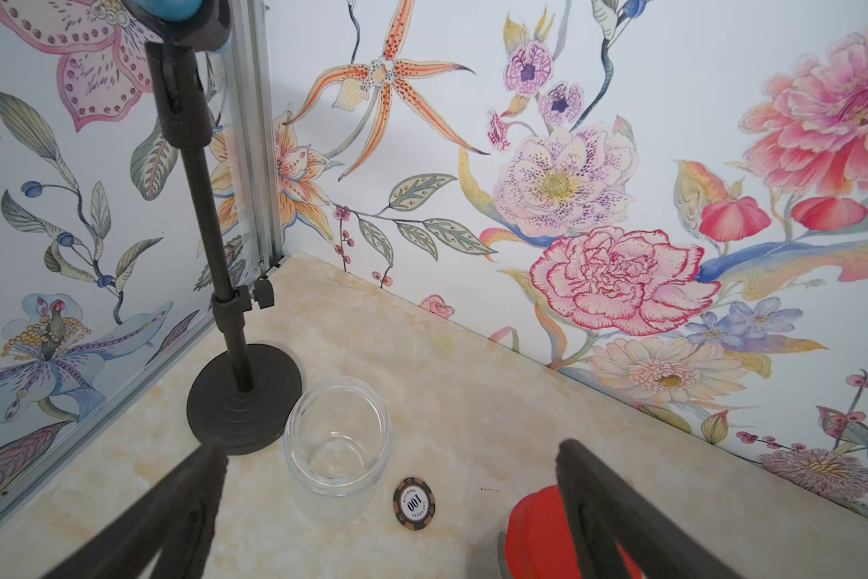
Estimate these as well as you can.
Tell me how far into the scene the round poker chip sits, measured from the camera. No need to be exact. Tell me briefly. 316 mm, roughly.
Can you estimate how wide the round poker chip actually is? No need to be exact. Tell me briefly. Around 40 mm across.
